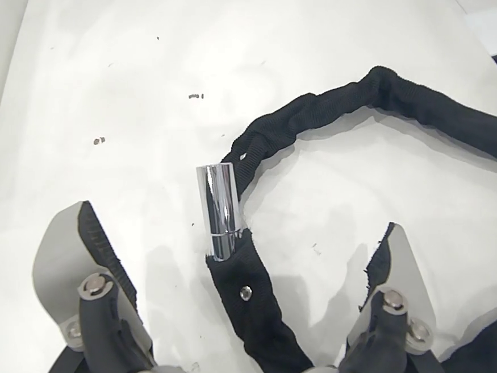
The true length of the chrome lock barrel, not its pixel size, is 4.3 cm.
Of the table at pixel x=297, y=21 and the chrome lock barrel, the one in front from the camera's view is the chrome lock barrel.
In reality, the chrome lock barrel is 1.7 cm wide.
